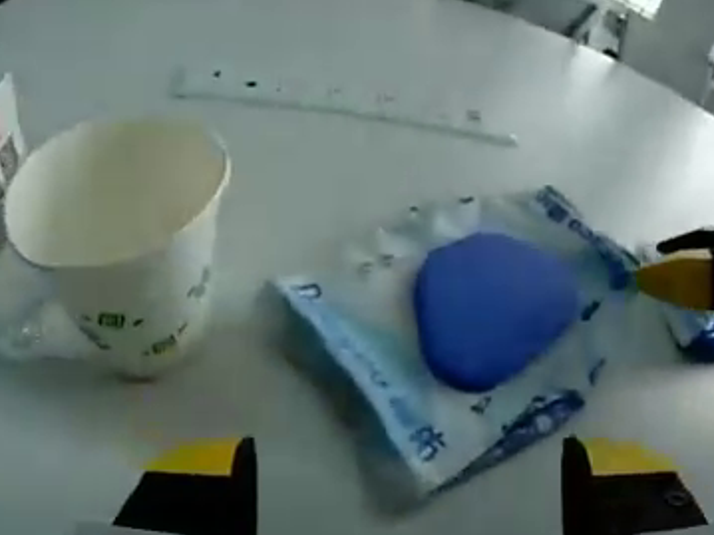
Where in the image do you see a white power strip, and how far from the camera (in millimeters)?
(341, 106), 318 millimeters

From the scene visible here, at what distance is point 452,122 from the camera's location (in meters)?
0.333

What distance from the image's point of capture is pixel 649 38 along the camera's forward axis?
0.922 metres

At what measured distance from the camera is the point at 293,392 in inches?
6.83

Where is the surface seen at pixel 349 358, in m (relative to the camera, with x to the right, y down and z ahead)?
(-0.004, 0.036, 0.165)

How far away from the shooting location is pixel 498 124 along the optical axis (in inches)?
13.69

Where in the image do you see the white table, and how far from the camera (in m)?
[410,16], 0.519 m

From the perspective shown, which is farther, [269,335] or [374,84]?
[374,84]

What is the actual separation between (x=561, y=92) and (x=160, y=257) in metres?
0.498

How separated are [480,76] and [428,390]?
37.2cm

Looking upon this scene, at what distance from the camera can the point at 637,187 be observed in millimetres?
331

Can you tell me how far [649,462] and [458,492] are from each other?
0.093 m

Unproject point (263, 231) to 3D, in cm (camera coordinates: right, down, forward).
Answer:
(-5.1, -1.9, 22.6)

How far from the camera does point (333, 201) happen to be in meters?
0.248

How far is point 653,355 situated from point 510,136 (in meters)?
0.220

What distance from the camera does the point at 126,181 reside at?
0.136m

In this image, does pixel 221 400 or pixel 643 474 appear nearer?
pixel 643 474

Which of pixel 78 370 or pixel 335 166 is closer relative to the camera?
pixel 78 370

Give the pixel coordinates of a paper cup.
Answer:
(122, 235)

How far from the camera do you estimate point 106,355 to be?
0.146 meters
